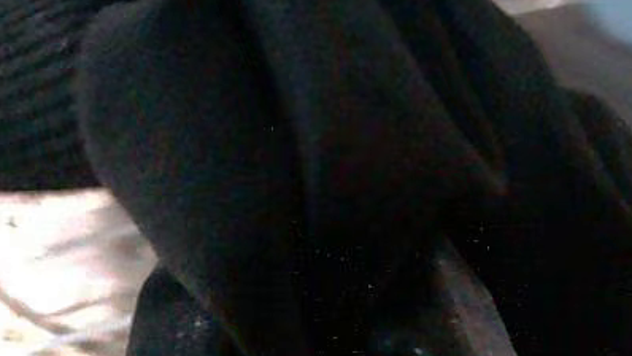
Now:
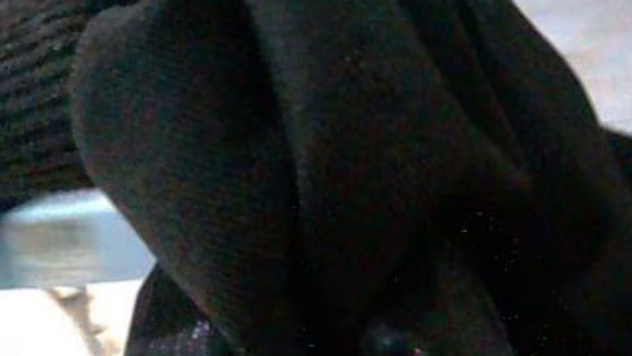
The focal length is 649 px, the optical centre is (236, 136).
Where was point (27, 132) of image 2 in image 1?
on the gripper
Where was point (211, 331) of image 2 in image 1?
on the gripper
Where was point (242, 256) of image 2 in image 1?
on the gripper
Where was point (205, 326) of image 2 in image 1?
on the gripper
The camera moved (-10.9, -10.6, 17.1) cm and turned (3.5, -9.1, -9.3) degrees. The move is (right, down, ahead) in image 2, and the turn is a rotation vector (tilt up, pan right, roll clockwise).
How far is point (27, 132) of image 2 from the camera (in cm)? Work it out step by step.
Match in image 1: it moves with the camera, so can't triangulate
Estimated depth ≈ 6.8 cm
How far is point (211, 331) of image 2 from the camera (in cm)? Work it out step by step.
Match in image 1: it moves with the camera, so can't triangulate
Estimated depth ≈ 6.1 cm
